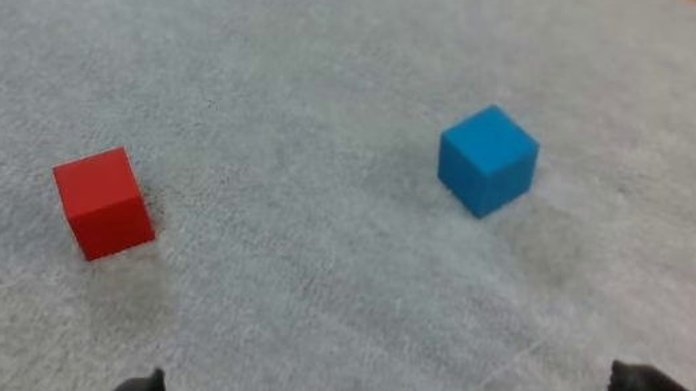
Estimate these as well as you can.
range to the red cube (m):
0.432
grip width for the red cube (m):
0.040
